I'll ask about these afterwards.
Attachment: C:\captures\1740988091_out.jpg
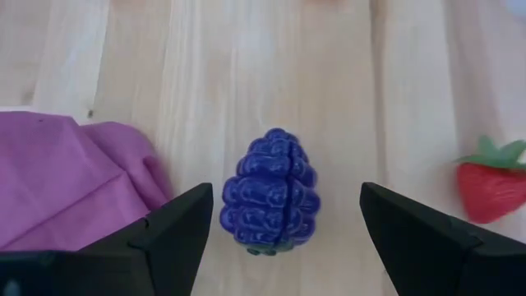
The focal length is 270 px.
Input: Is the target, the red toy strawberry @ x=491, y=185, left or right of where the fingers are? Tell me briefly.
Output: Right, I think.
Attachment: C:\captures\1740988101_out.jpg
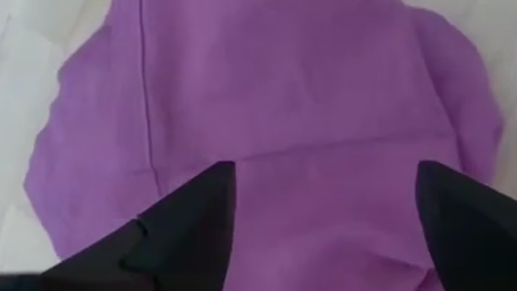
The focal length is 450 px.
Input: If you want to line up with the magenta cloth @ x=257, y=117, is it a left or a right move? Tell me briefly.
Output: Should be left.
